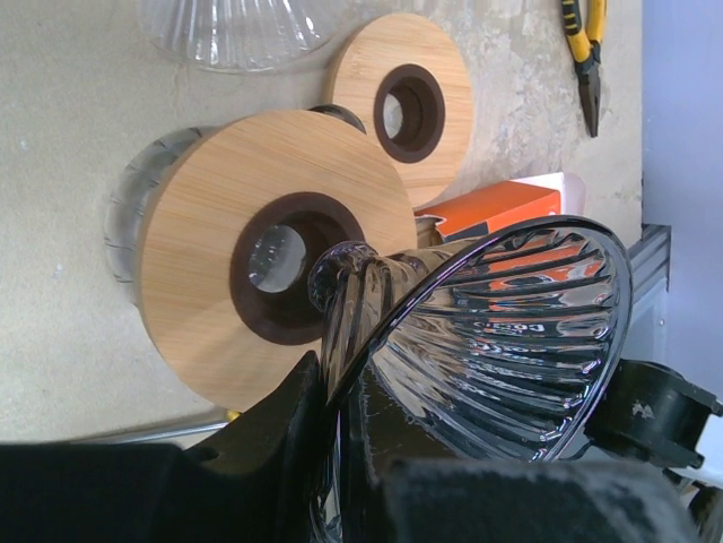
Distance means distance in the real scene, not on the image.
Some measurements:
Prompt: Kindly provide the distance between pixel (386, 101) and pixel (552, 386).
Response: 8.7 inches

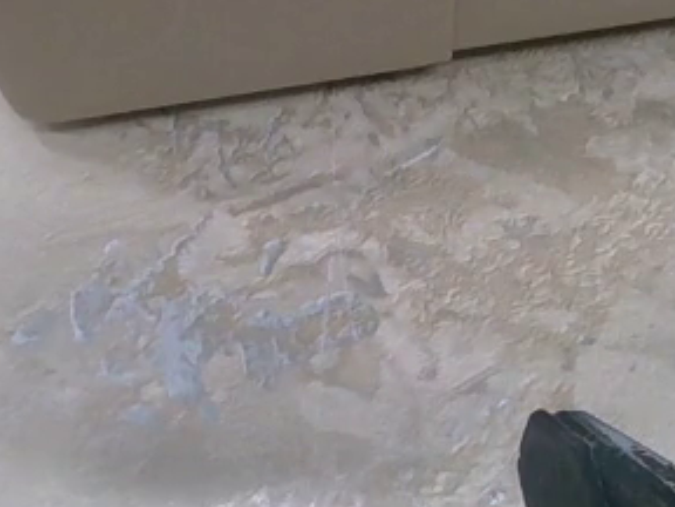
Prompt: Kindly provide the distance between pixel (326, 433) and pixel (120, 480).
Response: 1.6 inches

